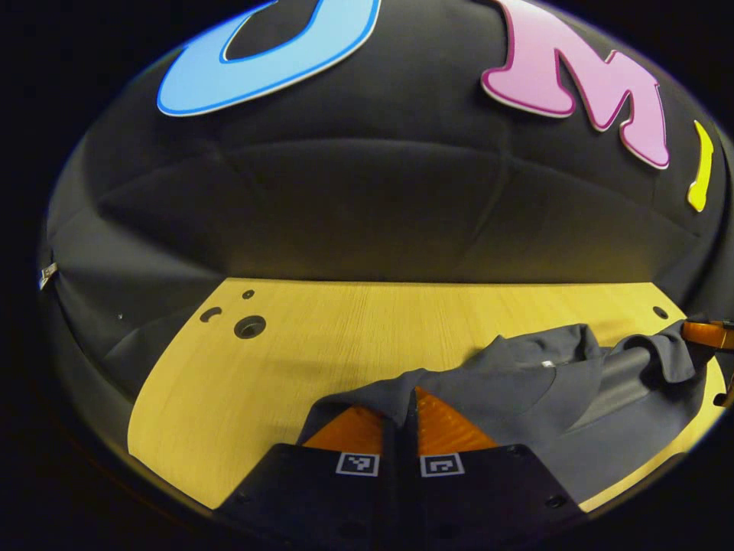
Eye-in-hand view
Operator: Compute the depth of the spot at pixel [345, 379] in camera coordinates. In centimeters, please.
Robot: 25.2 centimeters
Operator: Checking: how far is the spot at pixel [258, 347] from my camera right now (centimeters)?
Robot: 29.4 centimeters
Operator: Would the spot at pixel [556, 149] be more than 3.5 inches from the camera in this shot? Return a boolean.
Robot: true
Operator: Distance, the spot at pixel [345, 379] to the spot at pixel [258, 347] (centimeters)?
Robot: 13.1 centimeters
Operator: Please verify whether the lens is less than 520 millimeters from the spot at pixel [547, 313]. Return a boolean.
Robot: true
